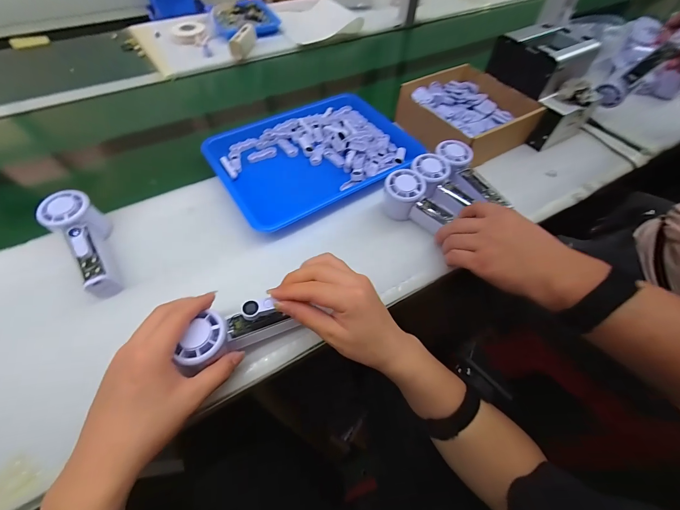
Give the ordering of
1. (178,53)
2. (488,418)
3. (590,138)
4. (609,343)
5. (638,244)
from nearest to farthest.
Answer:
(609,343) < (488,418) < (638,244) < (590,138) < (178,53)

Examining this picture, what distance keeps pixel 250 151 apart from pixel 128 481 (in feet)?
1.595

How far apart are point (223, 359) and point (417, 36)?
1.135m

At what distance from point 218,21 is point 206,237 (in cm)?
75.6

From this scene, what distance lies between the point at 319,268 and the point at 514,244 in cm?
21.9

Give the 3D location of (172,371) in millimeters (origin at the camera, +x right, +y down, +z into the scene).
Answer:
(-147, 102, 254)

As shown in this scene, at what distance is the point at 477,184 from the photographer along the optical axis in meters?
0.457

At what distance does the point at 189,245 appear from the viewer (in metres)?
0.441

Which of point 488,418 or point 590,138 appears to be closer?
point 488,418

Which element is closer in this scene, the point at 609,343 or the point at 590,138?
the point at 609,343

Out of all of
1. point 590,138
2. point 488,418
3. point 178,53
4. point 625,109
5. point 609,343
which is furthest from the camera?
point 625,109

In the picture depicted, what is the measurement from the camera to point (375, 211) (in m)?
0.465

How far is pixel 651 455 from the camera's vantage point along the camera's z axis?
11.99 inches

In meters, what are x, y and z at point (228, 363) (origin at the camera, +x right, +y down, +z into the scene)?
(-0.113, 0.110, 0.292)

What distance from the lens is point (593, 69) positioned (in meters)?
0.637

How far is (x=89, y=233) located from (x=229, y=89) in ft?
1.934

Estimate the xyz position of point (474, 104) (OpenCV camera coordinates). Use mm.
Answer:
(279, -310, 598)

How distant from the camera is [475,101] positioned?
1.963ft

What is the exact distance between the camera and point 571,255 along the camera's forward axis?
29.3cm

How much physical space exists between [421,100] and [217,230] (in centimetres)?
45.2

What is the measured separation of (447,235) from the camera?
0.379 m

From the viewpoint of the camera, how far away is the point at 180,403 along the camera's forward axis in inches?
9.73

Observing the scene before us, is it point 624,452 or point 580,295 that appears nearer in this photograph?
point 580,295
